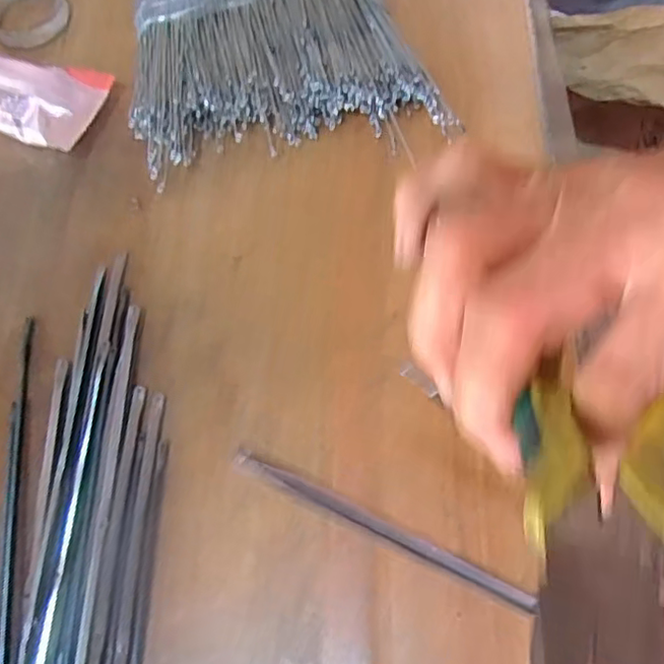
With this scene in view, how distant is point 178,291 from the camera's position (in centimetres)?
28.8

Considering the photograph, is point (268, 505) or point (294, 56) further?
point (294, 56)

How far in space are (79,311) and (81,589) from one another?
116 mm

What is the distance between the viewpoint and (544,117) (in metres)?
0.31

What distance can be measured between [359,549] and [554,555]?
128mm

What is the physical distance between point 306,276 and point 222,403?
0.227 ft

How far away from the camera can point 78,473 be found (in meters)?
0.26

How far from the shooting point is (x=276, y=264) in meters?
0.29

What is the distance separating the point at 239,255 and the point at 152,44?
0.13m

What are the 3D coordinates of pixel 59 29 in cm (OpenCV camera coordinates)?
(-15.8, -17.6, 35.8)

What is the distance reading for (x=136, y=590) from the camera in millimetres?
245

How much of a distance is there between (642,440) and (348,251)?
0.18 m

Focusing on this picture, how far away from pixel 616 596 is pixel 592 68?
0.40 metres

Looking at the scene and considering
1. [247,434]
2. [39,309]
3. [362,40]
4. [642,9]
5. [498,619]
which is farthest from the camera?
[642,9]

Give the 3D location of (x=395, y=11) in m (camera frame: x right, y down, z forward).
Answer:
(0.036, -0.180, 0.331)

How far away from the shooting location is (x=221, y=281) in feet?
0.94

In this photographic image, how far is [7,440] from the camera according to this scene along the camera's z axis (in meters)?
0.27

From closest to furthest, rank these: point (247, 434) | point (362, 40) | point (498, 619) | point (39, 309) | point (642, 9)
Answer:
point (498, 619) < point (247, 434) < point (39, 309) < point (362, 40) < point (642, 9)

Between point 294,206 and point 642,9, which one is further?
point 642,9

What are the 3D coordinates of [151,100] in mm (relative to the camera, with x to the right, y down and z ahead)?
(-90, -117, 309)

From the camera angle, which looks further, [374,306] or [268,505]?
[374,306]

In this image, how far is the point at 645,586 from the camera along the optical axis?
0.11m

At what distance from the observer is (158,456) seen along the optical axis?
263 millimetres
